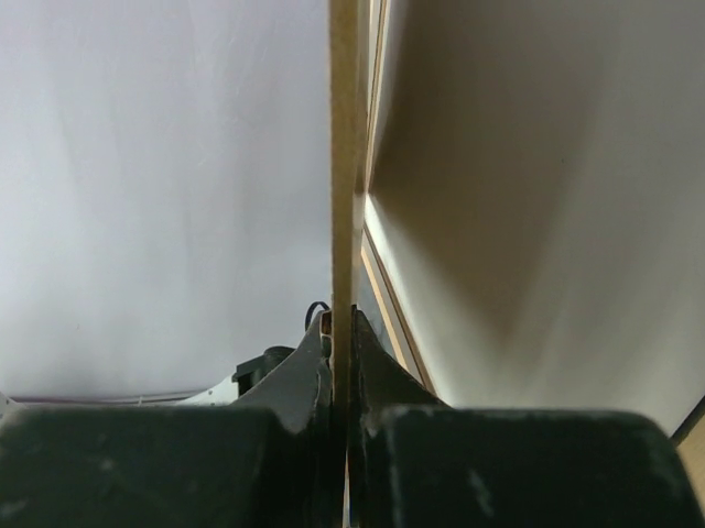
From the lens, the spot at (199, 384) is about 35.0 inches away.
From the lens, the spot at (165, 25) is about 24.8 inches away.
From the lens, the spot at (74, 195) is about 27.7 inches away.
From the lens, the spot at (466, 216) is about 11.8 inches away.
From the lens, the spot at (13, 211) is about 27.6 inches away.
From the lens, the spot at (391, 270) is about 18.0 inches away.
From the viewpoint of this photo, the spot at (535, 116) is 8.7 inches away.
